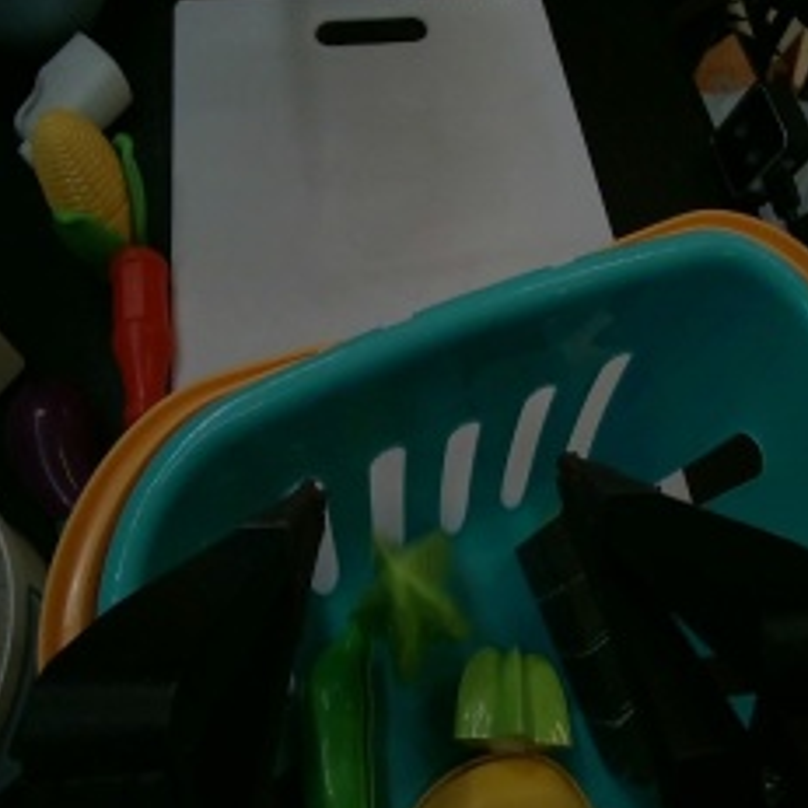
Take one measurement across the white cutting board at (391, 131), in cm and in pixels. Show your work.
Actual size: about 28.1 cm
Opposite edges: (174, 196), (560, 81)
Apparent size = sqrt((560 - 174)^2 + (196 - 81)^2) = 403 px
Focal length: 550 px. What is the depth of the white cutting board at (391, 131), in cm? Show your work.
Distance = focal length * actual size / apparent size = 550 * 28.1 / 403 = 38.3 cm
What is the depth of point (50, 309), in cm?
31.1
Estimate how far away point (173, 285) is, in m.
0.324
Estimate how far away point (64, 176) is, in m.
0.263
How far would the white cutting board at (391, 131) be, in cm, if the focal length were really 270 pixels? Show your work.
Distance = focal length * actual size / apparent size = 270 * 28.1 / 403 = 18.8 cm
